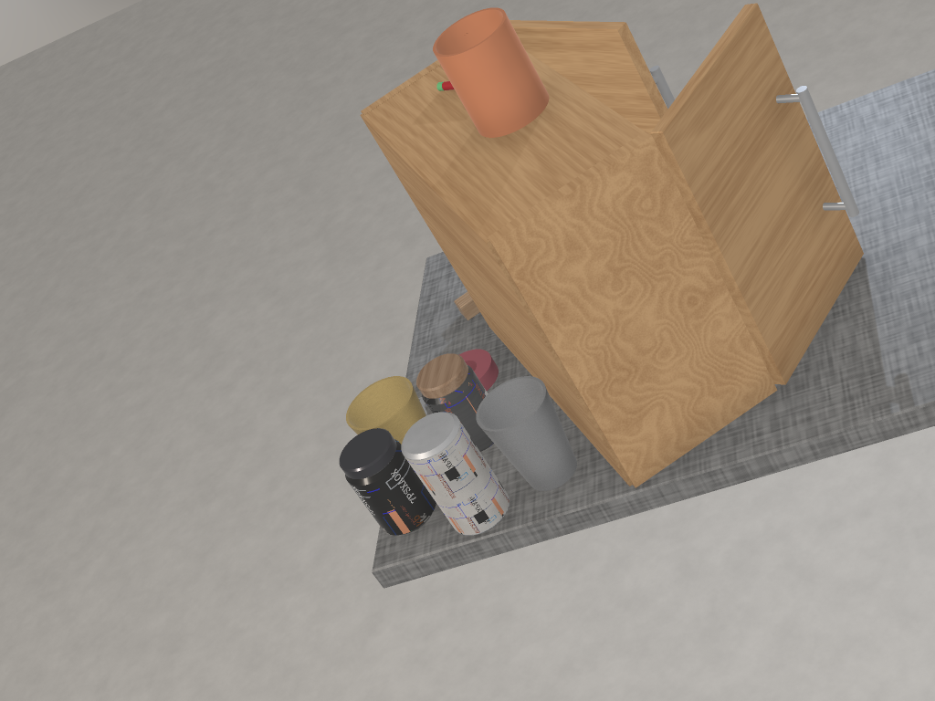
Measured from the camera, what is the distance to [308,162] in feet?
15.031

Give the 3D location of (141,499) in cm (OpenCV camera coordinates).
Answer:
(-74.1, 34.0, 362.5)

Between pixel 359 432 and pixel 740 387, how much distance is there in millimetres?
414

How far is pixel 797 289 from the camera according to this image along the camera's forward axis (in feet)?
5.211

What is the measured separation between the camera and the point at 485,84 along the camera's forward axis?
4.975 feet

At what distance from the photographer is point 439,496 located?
160.6cm

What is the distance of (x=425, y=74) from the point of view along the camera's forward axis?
1.747 metres

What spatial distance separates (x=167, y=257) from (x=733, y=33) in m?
3.248

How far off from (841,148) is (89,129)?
13.929ft

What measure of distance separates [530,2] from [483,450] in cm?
316.5

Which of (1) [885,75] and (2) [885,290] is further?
(1) [885,75]

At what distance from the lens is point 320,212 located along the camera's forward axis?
169.35 inches

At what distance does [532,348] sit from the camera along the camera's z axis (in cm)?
160.7

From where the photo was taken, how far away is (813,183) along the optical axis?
1600 millimetres

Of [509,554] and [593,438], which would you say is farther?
[509,554]

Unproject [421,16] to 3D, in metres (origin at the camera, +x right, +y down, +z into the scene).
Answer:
(-0.145, -1.047, 5.000)

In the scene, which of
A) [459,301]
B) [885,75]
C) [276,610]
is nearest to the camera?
[459,301]
